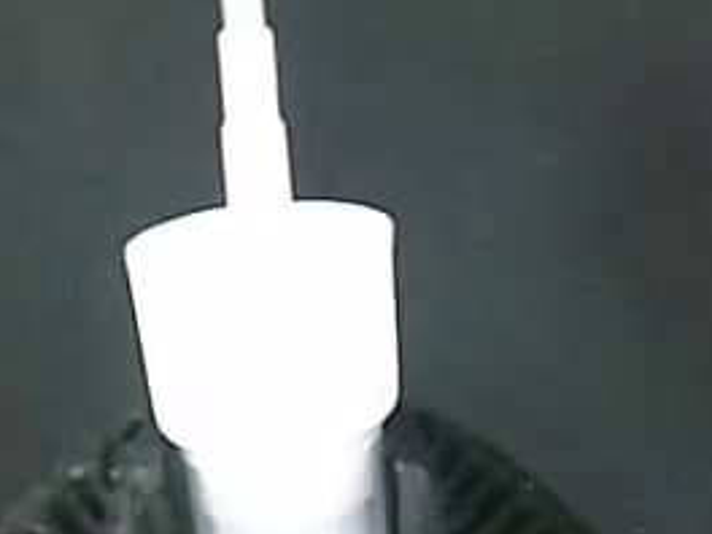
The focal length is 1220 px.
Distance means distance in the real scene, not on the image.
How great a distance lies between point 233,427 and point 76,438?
0.12 m

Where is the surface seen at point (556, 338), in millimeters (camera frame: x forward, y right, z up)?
(229, 38, -13)

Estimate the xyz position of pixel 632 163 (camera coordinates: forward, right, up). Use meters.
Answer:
(0.218, 0.049, 0.019)

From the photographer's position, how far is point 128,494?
11.6 cm

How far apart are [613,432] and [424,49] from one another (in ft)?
0.28

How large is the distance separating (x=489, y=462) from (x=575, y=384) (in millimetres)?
112

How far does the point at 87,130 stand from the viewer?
205 mm

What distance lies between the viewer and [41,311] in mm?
216

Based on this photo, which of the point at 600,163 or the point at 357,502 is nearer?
the point at 357,502

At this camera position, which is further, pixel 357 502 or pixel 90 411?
pixel 90 411

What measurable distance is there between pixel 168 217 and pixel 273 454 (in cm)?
9.8

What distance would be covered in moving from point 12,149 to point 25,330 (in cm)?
3.3

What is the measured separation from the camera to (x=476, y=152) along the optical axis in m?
0.21

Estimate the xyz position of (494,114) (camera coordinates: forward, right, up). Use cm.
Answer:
(21.2, 2.4, 2.6)

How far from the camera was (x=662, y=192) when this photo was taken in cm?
22.1

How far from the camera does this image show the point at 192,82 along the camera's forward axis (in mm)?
204

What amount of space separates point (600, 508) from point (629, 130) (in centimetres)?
7.8

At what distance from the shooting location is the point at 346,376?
0.12m

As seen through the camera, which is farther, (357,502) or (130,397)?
(130,397)

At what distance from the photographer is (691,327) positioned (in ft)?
0.76

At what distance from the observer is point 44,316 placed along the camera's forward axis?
0.711 ft
